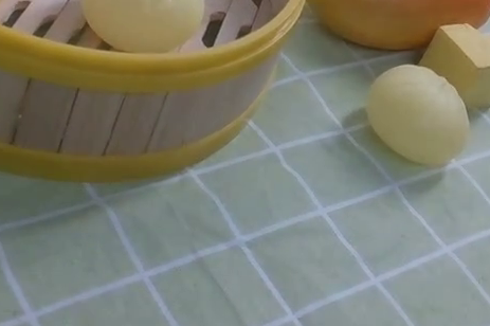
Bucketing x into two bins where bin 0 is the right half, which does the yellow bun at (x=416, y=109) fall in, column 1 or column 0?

Column 0

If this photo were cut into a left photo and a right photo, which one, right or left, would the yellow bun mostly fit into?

Right

